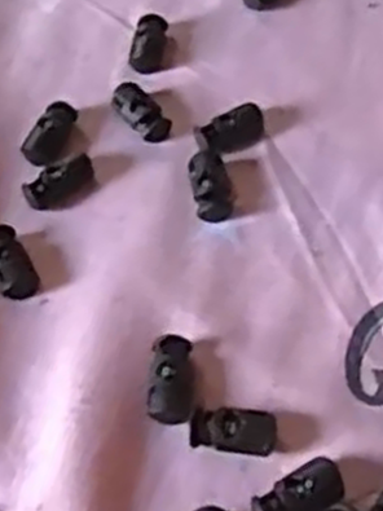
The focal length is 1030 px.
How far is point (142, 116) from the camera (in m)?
0.41
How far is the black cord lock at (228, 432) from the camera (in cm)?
31.8
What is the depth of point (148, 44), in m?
0.43
